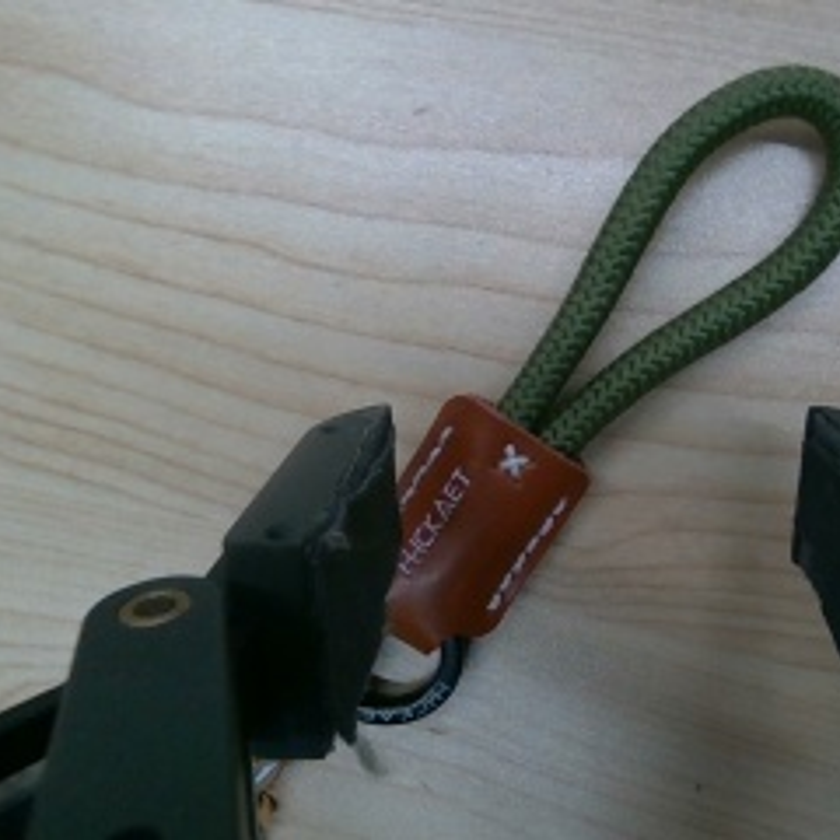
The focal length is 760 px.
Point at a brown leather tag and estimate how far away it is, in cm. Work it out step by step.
Pixel: (488, 516)
Opposite edges: (396, 632), (523, 434)
Apparent size = sqrt((523 - 396)^2 + (632 - 434)^2) = 235 px
Actual size ≈ 3.7 cm
Distance = focal length * actual size / apparent size = 760 * 3.7 / 235 = 12.0 cm
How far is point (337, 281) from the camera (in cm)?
12.5
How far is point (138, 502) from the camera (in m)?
0.133
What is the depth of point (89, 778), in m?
0.050
